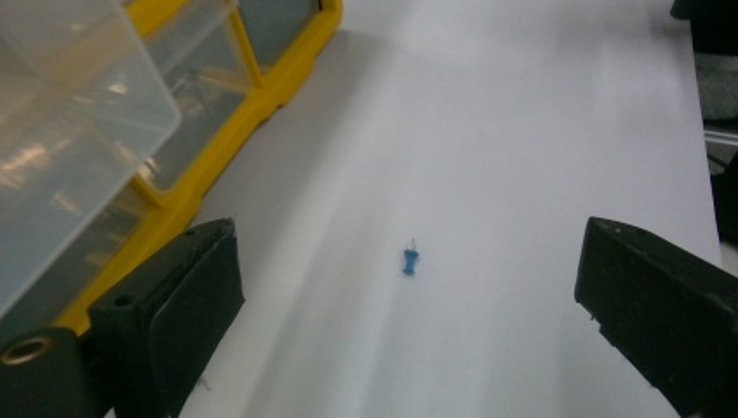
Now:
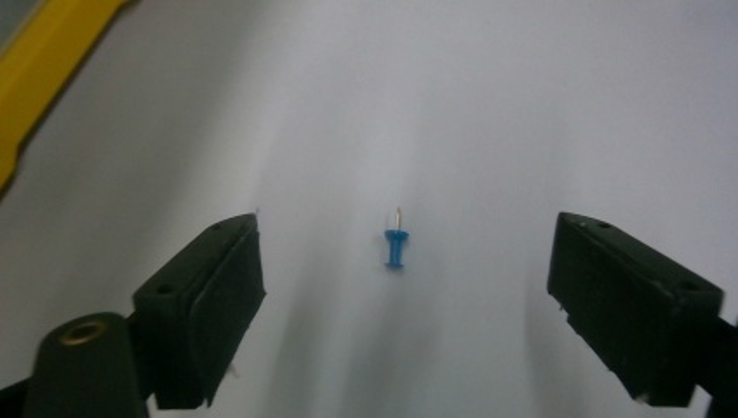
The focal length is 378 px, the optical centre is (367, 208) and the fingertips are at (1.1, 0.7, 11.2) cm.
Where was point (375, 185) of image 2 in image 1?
[400, 224]
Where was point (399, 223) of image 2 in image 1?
[414, 246]
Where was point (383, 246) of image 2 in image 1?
[402, 262]
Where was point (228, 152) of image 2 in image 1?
[312, 206]
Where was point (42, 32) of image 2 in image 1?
[226, 135]
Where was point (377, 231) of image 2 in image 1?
[399, 252]
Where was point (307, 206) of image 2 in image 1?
[355, 237]
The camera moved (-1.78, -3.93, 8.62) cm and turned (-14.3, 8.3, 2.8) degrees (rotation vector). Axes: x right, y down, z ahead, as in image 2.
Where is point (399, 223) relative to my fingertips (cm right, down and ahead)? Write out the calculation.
In image 1: (414, 246)
Lens distortion: small
Without the rotation = (414, 246) rotated by (14.3, -8.3, -2.8) degrees = (358, 150)
Parallax in y = 150 - 223 = -73 px
Pixels from centre = 150 - 208 = -58 px
Depth = (focal length * move down - pixels from centre * move ahead) / parallax = (378 * (-3.93) - (-58) * 8.62) / (-73) = (-1485.54 - (-499.96)) / (-73) = -985.58 / (-73) = 13.5 cm
Right of the camera = (x - centre x) * depth / focal length = (399 - 367) * 13.5 / 378 = 1.1 cm
Down from the camera = (y - centre y) * depth / focal length = (223 - 208) * 13.5 / 378 = 0.5 cm
From the fingertips = (right, down, depth) - fingertips = (1.1, 0.5, 13.5) - (1.1, 0.7, 11.2) = (0.0, -0.2, 2.3) cm
Between the fingers? no
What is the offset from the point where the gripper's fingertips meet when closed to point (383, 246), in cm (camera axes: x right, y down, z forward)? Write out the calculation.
In image 1: (402, 262)
Lens distortion: small
Without the rotation = (402, 262) rotated by (14.3, -8.3, -2.8) degrees = (347, 167)
Parallax in y = 167 - 246 = -79 px
Pixels from centre = 167 - 208 = -41 px
Depth = (focal length * move down - pixels from centre * move ahead) / parallax = (378 * (-3.93) - (-41) * 8.62) / (-79) = (-1485.54 - (-353.42)) / (-79) = -1132.12 / (-79) = 14.3 cm
Right of the camera = (x - centre x) * depth / focal length = (383 - 367) * 14.3 / 378 = 0.6 cm
Down from the camera = (y - centre y) * depth / focal length = (246 - 208) * 14.3 / 378 = 1.4 cm
From the fingertips = (right, down, depth) - fingertips = (0.6, 1.4, 14.3) - (1.1, 0.7, 11.2) = (-0.5, 0.7, 3.1) cm
Between the fingers? no
